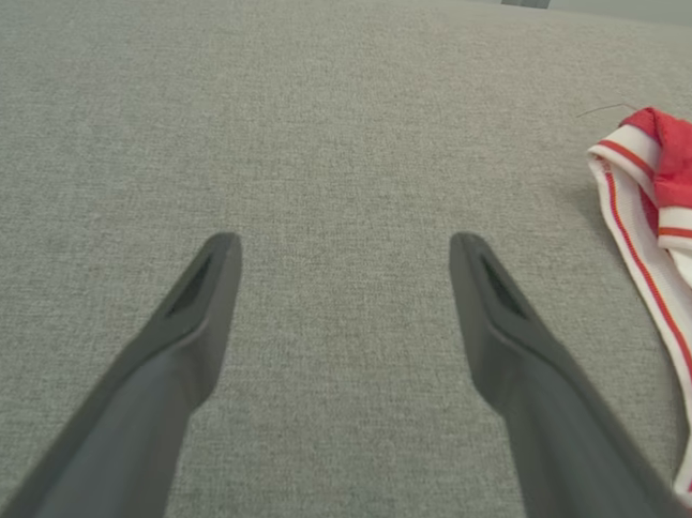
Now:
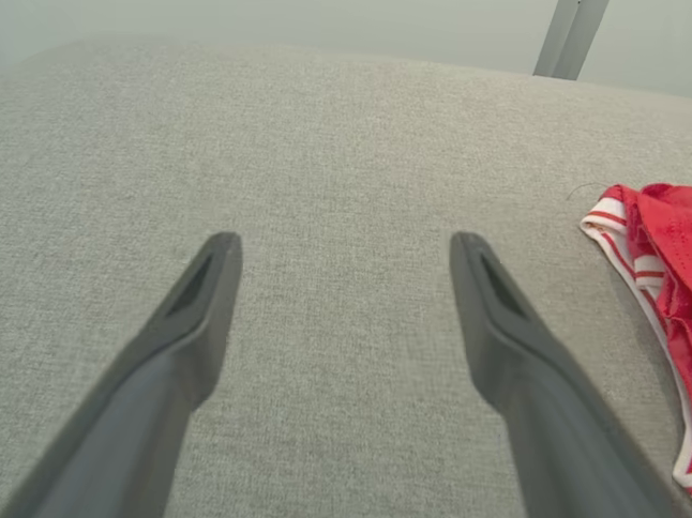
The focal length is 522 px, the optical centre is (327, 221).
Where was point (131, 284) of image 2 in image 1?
out of view
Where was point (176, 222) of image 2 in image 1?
[56, 203]
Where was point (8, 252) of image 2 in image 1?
out of view
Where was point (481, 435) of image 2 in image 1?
[441, 463]
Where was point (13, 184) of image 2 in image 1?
out of view
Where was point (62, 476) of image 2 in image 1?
on the gripper
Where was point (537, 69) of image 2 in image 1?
out of view
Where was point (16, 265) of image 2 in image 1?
out of view
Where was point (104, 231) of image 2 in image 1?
out of view
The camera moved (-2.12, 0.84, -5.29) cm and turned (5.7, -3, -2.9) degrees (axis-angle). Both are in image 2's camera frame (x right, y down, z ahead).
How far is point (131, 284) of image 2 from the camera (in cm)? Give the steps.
Match in image 1: out of view, so can't triangulate
Depth ~ 23.7 cm
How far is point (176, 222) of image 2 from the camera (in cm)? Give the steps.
Match in image 1: (56, 203)
Lens distortion: small
Without the rotation = (56, 203) rotated by (-5.7, 3, 2.9) degrees = (90, 242)
Disparity in x = 90 - 176 = -86 px
Pixels from centre = 90 - 327 = -237 px
Depth = (focal length * move right - pixels from centre * move ahead) / disparity = (522 * (-2.12) - (-237) * (-5.29)) / (-86) = (-1106.64 - 1253.73) / (-86) = -2360.37 / (-86) = 27.4 cm
